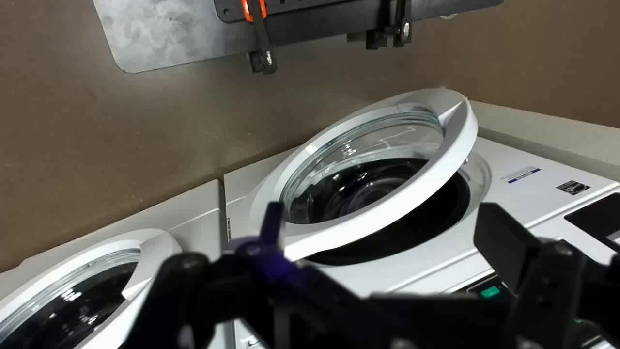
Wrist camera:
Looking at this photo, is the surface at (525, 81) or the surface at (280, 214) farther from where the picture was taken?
the surface at (525, 81)
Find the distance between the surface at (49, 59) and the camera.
roughly 0.948 m
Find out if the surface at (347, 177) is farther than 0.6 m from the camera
yes
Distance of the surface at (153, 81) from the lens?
roughly 1.032 m
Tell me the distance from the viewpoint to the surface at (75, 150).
roughly 1.036 m
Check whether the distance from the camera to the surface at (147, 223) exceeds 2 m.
no
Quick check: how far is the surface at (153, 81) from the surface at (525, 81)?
roughly 1.325 m
